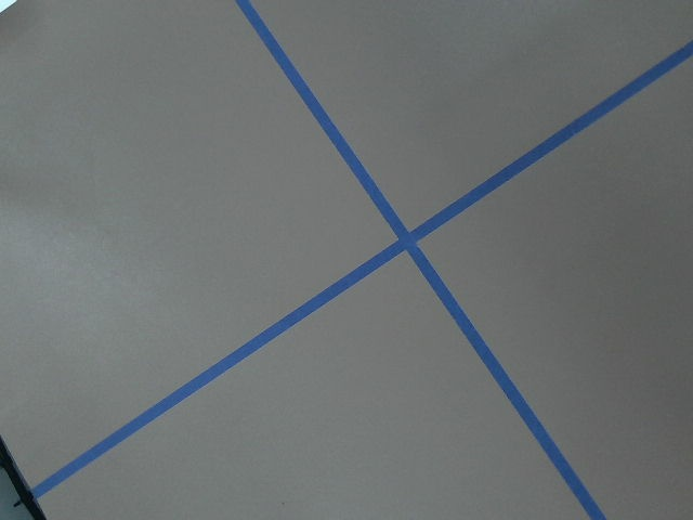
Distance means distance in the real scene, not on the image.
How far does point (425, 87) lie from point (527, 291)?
192 millimetres

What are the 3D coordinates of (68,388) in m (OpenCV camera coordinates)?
(-0.249, 0.113, 0.450)

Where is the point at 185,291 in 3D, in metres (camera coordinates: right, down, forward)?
(-0.141, 0.026, 0.442)

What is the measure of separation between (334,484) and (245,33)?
399mm

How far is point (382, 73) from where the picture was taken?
432mm

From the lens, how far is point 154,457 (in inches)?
17.20

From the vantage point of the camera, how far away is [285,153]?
0.439m

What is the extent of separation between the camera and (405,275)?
1.379 ft

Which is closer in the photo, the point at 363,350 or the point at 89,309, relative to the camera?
the point at 363,350

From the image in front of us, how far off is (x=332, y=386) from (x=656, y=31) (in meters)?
0.394

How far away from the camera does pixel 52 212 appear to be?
0.462 meters

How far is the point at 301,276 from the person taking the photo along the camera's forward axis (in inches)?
16.95

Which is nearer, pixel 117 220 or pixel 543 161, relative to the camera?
pixel 543 161

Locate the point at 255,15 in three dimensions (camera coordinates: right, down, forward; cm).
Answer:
(-8.2, -22.1, 45.0)

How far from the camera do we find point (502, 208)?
414 millimetres

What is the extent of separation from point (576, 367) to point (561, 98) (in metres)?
0.220

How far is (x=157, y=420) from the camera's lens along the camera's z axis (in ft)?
1.438

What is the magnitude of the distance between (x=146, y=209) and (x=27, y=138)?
14.0 centimetres

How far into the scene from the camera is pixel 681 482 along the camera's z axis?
1.265 feet

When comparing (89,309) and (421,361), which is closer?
(421,361)
